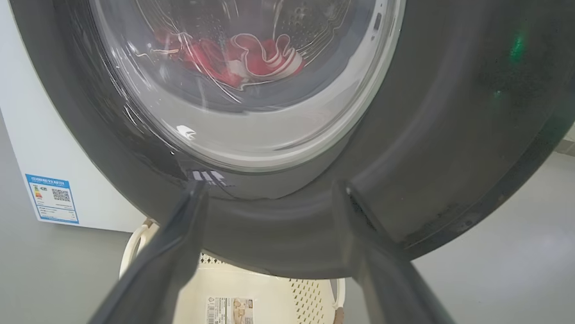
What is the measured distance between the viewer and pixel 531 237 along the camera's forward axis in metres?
0.857

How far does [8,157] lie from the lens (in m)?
0.657

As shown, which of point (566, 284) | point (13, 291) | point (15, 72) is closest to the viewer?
point (15, 72)

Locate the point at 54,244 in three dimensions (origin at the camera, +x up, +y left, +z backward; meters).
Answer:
(-0.152, 0.424, -0.549)

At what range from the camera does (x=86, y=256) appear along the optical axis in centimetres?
54.7

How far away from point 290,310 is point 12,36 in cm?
56.2

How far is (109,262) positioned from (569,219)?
3.969 feet

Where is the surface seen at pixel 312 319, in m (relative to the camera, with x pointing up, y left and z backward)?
(-0.235, -0.036, -0.490)

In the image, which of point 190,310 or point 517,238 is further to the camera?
point 517,238

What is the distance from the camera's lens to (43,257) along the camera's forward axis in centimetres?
52.5

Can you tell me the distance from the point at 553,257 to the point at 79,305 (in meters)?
1.044

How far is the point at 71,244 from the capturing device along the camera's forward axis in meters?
0.556

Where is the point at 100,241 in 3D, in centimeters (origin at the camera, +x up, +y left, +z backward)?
(-15.0, 35.0, -57.6)

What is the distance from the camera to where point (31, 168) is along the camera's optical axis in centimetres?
46.6

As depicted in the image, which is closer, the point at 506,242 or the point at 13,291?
the point at 13,291

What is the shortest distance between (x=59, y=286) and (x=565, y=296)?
101.9 centimetres

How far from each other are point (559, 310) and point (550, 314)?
3.4 centimetres

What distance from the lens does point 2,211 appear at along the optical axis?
0.566m

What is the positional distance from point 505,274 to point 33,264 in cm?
95.2

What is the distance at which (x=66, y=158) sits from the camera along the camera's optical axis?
457 millimetres

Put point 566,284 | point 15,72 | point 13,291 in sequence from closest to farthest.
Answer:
point 15,72 < point 13,291 < point 566,284

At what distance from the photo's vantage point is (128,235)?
601mm
